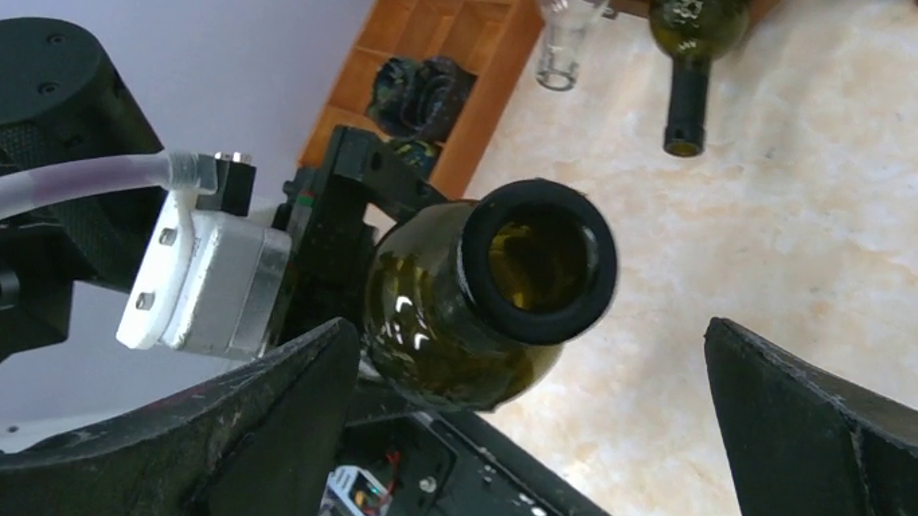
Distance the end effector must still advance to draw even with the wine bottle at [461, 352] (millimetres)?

8

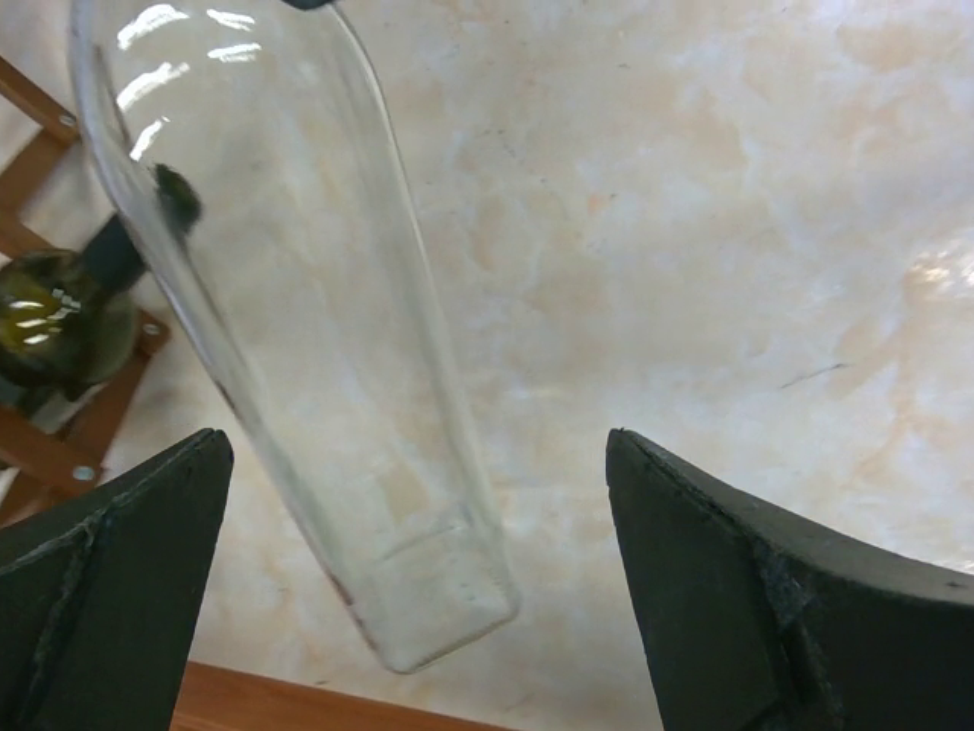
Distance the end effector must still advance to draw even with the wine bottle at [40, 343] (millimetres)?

128

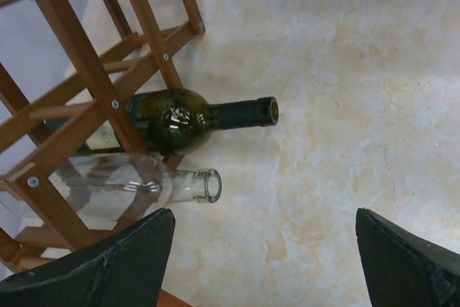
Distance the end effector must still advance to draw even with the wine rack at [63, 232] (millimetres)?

44

